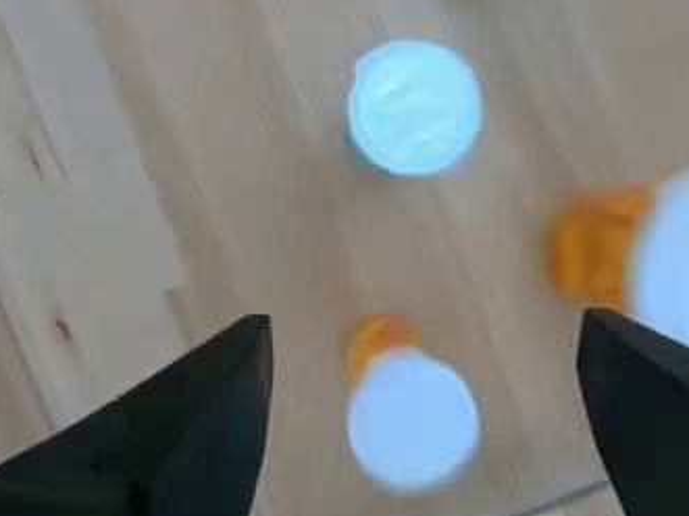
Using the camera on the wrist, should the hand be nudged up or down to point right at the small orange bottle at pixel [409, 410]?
Down, toward the small orange bottle at pixel [409, 410].
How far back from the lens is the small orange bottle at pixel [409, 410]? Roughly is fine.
Its depth is about 0.13 m.
